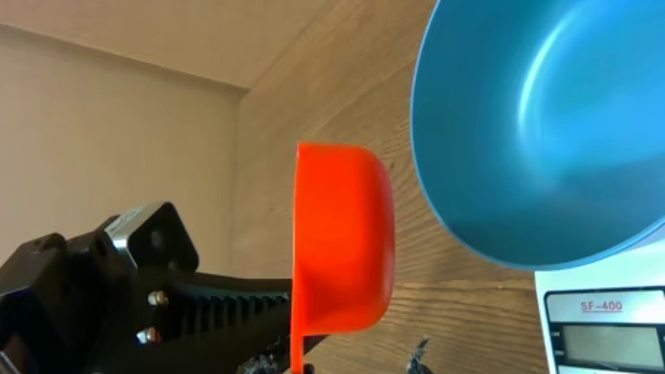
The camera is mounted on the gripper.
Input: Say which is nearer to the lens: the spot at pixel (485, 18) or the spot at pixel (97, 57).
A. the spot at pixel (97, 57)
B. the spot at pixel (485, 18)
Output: B
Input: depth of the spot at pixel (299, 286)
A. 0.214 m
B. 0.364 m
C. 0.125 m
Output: C
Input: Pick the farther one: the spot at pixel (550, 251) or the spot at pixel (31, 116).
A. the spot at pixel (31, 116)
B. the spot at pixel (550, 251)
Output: A
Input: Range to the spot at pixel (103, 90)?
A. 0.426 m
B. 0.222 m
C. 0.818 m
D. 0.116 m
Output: C
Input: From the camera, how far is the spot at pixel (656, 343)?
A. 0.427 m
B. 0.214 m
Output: B
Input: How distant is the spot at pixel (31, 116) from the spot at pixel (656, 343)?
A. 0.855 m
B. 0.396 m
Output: A
